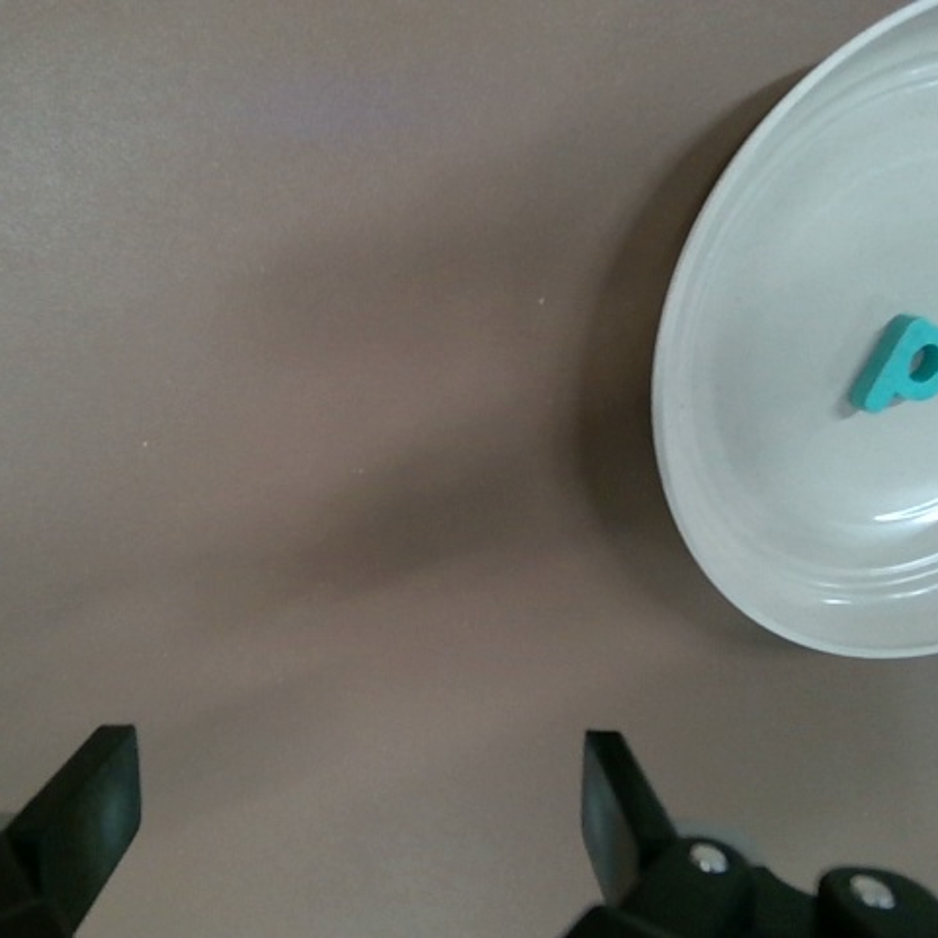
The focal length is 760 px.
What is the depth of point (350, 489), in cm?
23.7
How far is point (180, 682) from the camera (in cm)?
25.1
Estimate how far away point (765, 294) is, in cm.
22.5
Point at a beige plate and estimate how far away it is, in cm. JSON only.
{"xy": [841, 528], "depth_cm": 25.4}
